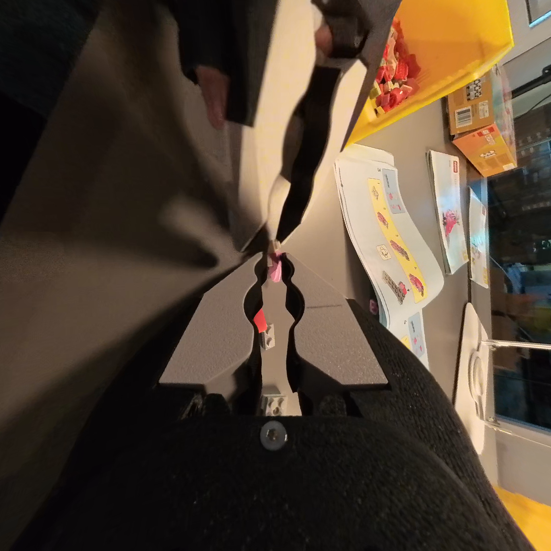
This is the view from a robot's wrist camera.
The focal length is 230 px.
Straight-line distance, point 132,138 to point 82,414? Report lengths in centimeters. 13 cm
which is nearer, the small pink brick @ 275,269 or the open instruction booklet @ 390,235 the small pink brick
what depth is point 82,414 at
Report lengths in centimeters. 10 cm
